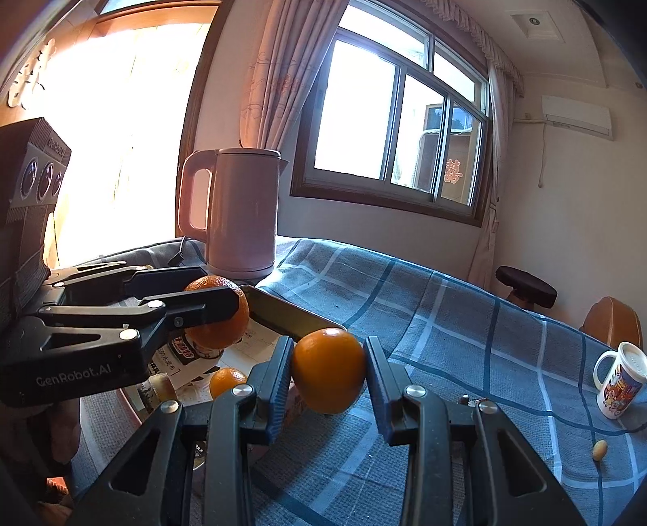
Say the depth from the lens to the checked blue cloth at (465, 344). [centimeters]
About 31.4 centimetres.
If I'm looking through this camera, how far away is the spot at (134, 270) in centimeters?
Approximately 12.6 centimetres.
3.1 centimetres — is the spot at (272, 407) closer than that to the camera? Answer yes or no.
No
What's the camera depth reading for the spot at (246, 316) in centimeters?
Depth: 14.7 centimetres.
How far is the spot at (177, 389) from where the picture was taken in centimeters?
Approximately 18.1 centimetres.
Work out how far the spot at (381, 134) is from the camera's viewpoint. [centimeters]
Looks like 133.9 centimetres.
